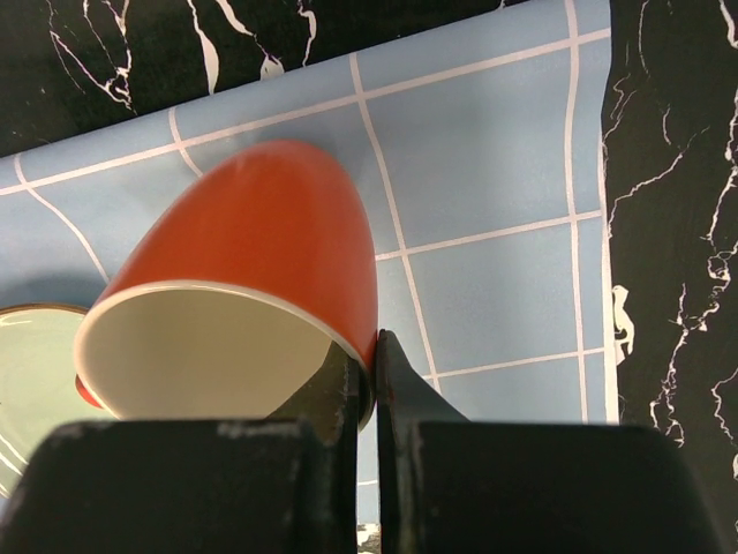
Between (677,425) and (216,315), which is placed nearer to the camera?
(216,315)

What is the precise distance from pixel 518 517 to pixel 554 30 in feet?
0.621

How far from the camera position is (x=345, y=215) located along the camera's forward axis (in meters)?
0.144

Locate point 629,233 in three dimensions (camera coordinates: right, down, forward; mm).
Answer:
(125, -24, 220)

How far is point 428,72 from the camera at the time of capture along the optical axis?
7.33 inches

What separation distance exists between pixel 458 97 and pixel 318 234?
0.106 m

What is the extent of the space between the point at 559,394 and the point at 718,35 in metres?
0.189

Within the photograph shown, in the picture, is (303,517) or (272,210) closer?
(303,517)

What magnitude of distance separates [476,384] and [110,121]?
9.33 inches

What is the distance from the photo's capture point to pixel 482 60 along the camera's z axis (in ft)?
0.600

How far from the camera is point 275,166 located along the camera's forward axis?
0.144m

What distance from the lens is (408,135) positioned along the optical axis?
202 mm

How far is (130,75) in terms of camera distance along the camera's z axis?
0.660 feet

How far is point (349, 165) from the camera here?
0.210 m

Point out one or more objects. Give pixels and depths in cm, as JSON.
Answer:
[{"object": "red cup", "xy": [264, 231], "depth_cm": 11.6}]

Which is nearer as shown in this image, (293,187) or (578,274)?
(293,187)

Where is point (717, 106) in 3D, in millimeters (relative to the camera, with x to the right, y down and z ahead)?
(148, -75, 192)

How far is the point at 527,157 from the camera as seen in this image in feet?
0.667
